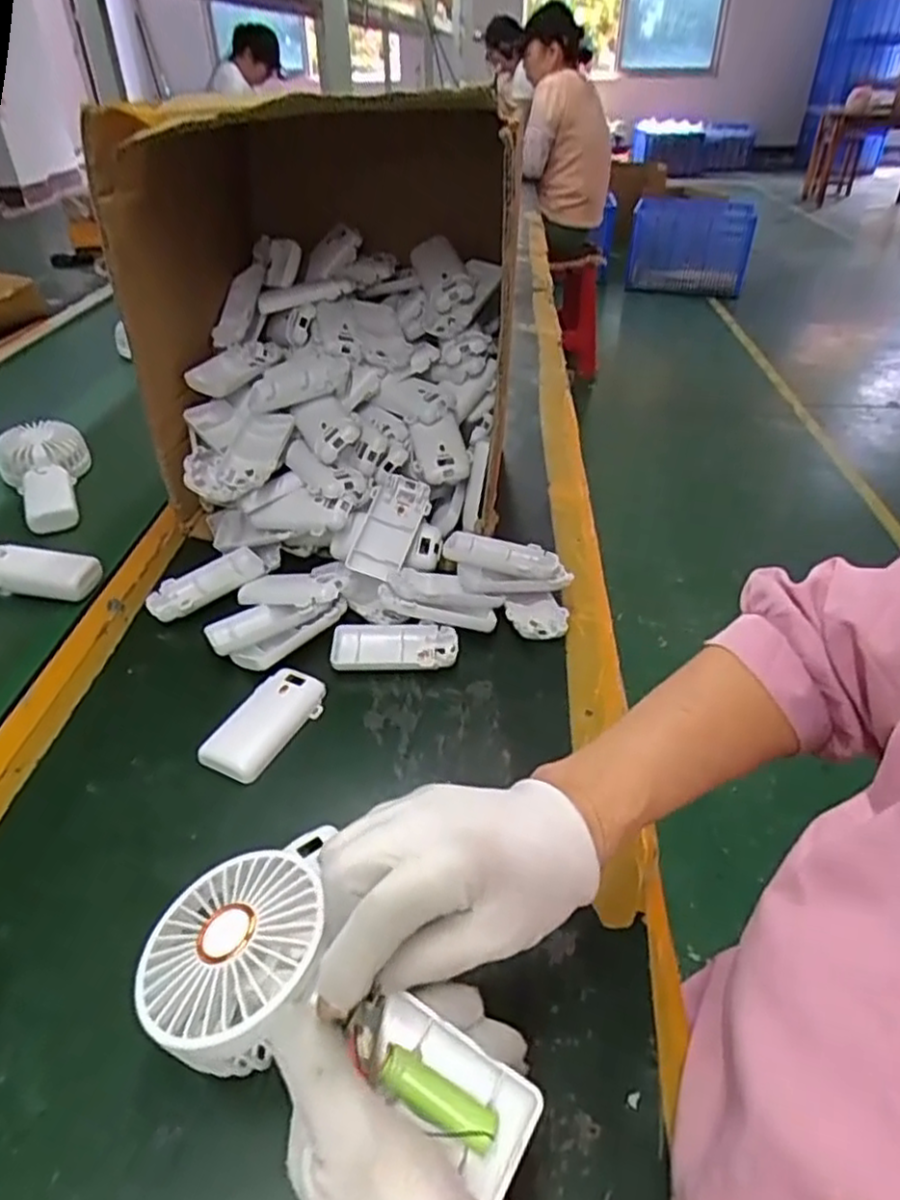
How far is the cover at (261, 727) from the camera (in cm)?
49.0
